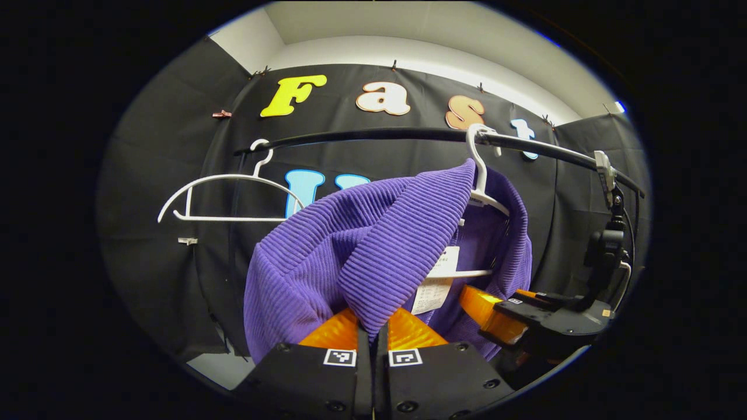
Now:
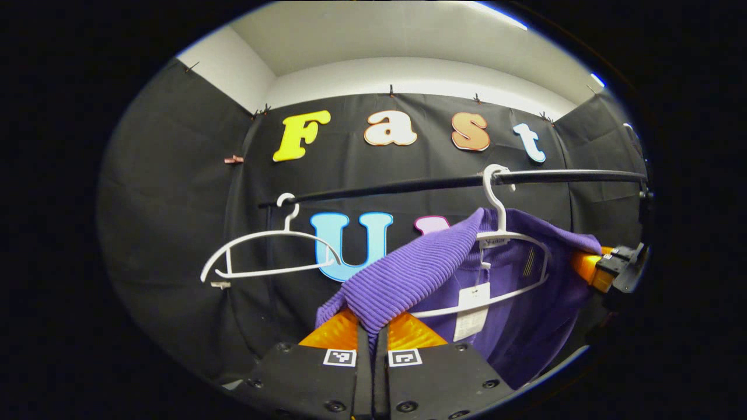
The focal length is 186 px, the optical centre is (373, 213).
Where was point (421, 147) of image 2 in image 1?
[412, 120]
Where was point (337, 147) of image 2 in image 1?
[326, 108]
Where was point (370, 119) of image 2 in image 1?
[366, 87]
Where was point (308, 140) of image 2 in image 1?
[299, 99]
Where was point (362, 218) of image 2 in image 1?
[338, 179]
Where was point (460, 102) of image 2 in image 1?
[462, 87]
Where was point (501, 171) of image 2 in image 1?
[487, 131]
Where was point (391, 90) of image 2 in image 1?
[394, 64]
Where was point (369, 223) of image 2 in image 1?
[345, 184]
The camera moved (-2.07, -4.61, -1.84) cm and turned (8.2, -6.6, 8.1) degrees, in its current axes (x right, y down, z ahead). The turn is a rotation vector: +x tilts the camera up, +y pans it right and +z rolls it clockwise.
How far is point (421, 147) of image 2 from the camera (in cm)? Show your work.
Match in image 1: (412, 120)
Lens distortion: too large to triangulate
Depth by eye ≈ 71.8 cm
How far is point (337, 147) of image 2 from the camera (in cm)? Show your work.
Match in image 1: (326, 108)
Lens distortion: too large to triangulate
Depth by eye ≈ 77.0 cm
